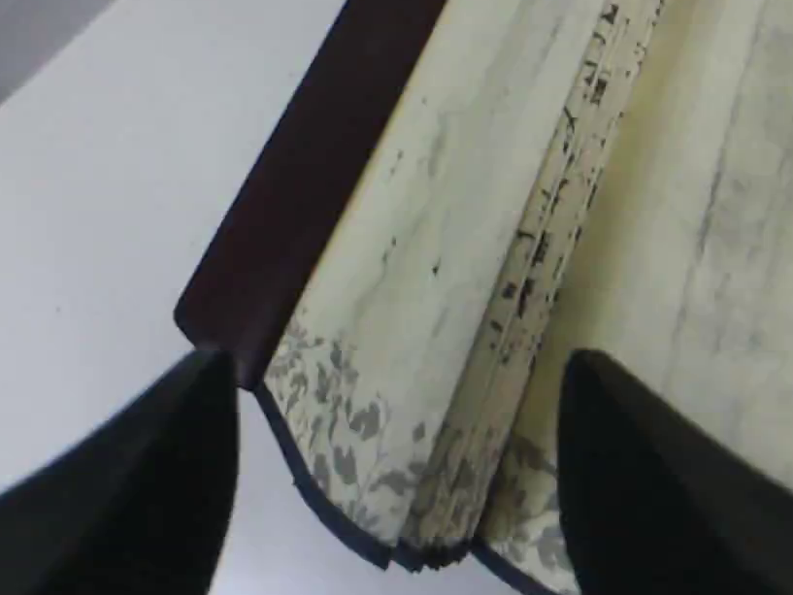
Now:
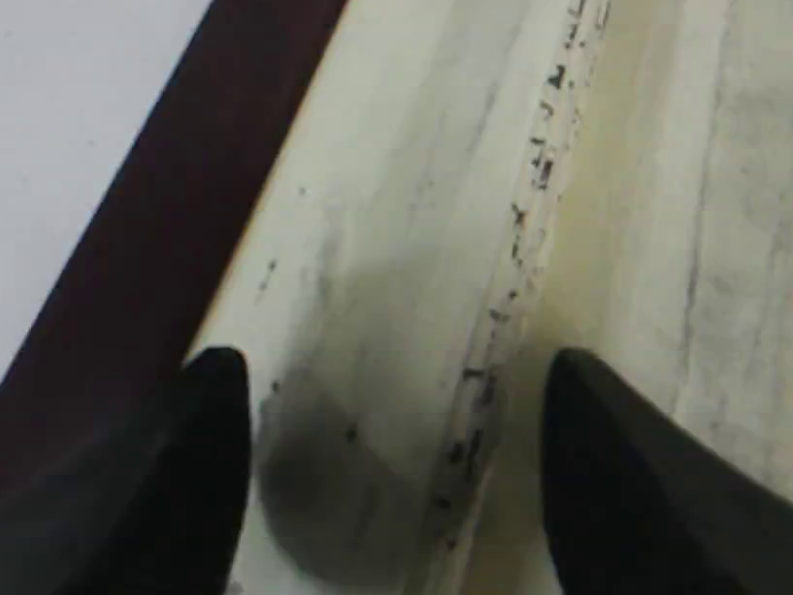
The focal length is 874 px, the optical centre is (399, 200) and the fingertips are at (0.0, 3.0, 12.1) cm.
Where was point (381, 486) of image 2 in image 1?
[452, 308]
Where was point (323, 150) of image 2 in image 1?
[441, 70]
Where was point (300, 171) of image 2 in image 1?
[424, 85]
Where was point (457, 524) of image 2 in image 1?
[509, 346]
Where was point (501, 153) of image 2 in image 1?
[558, 70]
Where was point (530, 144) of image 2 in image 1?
[582, 64]
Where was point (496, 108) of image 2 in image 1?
[558, 36]
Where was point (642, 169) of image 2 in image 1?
[688, 93]
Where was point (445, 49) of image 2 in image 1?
out of view
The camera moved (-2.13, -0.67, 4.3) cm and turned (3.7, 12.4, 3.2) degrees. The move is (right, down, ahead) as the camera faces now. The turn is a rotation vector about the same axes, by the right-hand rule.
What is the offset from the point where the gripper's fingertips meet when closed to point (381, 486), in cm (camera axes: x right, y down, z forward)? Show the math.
Same point in image 1: (452, 308)
Lens distortion: small
With the camera's turn undone = (452, 308) rotated by (-3.7, -12.4, -3.2) degrees = (269, 370)
Shift in y = 370 − 486 = -116 px
Pixels from centre = 370 − 200 = 170 px
Depth = (focal length × move down − pixels from centre × move ahead) ÷ shift = (874 × (-0.67) − 170 × 4.3) ÷ (-116) = (-585.58 − 731) ÷ (-116) = -1316.58 ÷ (-116) = 11.3 cm
Right of the camera = (x − centre x) × depth ÷ focal length = (381 − 399) × 11.3 ÷ 874 = -0.2 cm
Down from the camera = (y − centre y) × depth ÷ focal length = (486 − 200) × 11.3 ÷ 874 = 3.7 cm
From the fingertips = (right, down, depth) − fingertips = (-0.2, 3.7, 11.3) − (0.0, 3.0, 12.1) = (-0.2, 0.7, -0.8) cm
Would the fingertips close on that exact spot? yes
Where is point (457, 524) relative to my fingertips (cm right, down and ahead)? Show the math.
Same point in image 1: (509, 346)
Lens distortion: small
With the camera's turn undone = (509, 346) rotated by (-3.7, -12.4, -3.2) degrees = (329, 403)
Shift in x = 329 − 457 = -128 px
Pixels from centre = 329 − 399 = -70 px
Depth = (focal length × move right − pixels from centre × move ahead) ÷ shift = (874 × (-2.13) − (-70) × 4.3) ÷ (-128) = (-1861.62 − (-301)) ÷ (-128) = -1560.62 ÷ (-128) = 12.2 cm
Right of the camera = (x − centre x) × depth ÷ focal length = (457 − 399) × 12.2 ÷ 874 = 0.8 cm
Down from the camera = (y − centre y) × depth ÷ focal length = (524 − 200) × 12.2 ÷ 874 = 4.5 cm
From the fingertips = (right, down, depth) − fingertips = (0.8, 4.5, 12.2) − (0.0, 3.0, 12.1) = (0.8, 1.5, 0.1) cm
Would the fingertips close on that exact spot? maybe
